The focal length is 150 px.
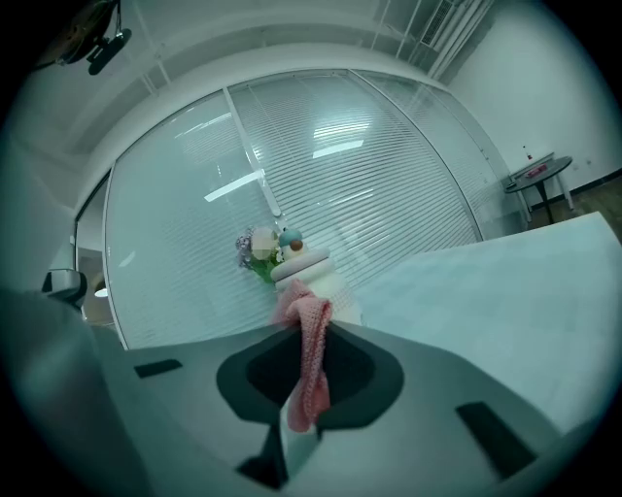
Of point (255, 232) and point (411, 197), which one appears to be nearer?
point (255, 232)

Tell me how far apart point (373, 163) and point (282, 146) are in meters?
0.451

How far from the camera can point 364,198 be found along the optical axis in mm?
595

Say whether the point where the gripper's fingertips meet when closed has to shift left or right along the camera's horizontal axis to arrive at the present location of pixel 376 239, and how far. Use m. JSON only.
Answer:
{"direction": "right", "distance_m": 0.263}

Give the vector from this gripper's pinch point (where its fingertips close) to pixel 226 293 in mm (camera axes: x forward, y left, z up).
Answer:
(381, 317, -121)

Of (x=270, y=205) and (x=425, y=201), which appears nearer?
(x=270, y=205)

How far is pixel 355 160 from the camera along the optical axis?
62.7 cm

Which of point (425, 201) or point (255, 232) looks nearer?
point (255, 232)

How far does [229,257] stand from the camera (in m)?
0.510

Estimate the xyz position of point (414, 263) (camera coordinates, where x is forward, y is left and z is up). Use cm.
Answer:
(45.5, -35.5, -5.8)

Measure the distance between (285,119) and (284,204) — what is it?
0.537 metres

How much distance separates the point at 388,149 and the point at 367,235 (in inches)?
21.12

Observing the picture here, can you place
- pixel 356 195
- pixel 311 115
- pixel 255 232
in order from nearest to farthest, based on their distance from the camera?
pixel 255 232 < pixel 356 195 < pixel 311 115

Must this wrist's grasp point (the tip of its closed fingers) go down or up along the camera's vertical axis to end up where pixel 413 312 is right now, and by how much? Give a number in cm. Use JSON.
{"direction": "down", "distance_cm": 6.8}

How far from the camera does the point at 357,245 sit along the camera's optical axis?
55.8cm

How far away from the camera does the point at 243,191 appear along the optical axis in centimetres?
55.3

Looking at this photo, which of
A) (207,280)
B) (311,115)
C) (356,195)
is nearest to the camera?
(207,280)

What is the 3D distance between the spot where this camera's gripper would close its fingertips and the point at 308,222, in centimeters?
47.3

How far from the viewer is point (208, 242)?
509 mm

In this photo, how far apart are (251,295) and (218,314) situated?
0.523ft

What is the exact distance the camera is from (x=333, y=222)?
0.565m

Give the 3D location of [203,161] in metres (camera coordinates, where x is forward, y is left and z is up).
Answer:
(0.558, 0.541, 0.421)

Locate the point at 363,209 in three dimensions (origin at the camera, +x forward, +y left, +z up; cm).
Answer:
(58.7, -21.1, 16.0)

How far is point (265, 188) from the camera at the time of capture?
1.807 ft

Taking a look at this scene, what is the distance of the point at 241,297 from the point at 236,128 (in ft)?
2.770

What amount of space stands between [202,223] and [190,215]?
0.082m

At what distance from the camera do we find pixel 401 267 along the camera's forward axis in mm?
490
